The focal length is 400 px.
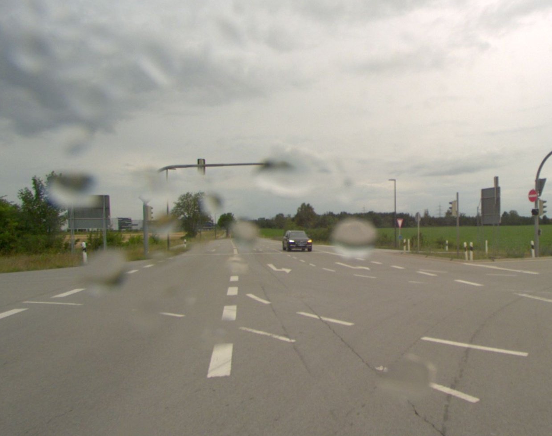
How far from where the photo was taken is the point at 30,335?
7822 millimetres

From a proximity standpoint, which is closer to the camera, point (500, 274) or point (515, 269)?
point (500, 274)

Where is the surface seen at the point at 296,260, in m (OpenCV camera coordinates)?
(1.42, 2.43, 23.63)

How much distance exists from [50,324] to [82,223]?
20.7m

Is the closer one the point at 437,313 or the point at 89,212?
the point at 437,313

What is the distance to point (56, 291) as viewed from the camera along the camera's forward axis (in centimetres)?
1342

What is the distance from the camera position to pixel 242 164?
28402 mm

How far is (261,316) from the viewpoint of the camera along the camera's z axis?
8.22m

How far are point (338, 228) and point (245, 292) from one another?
5546 cm

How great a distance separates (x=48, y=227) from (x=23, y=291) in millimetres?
22268

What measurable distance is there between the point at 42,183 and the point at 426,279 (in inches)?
1168

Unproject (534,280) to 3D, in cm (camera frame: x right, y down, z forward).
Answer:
(848, 206, 1153)

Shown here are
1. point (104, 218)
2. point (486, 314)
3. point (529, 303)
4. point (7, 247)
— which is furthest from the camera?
point (7, 247)

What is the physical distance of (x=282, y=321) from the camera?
773 cm

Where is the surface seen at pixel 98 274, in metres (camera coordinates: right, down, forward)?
(-6.44, 2.25, 18.35)

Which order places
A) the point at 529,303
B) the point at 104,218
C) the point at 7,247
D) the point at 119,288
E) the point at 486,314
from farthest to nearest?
the point at 7,247 > the point at 104,218 > the point at 119,288 > the point at 529,303 > the point at 486,314

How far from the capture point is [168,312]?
9.20 m

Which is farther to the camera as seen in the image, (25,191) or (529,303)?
(25,191)

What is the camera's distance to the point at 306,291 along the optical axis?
11.2 meters

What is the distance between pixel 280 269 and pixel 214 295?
7062 mm

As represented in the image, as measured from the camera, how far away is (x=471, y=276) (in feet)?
43.5

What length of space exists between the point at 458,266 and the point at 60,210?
2921cm

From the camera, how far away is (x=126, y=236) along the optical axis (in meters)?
45.7
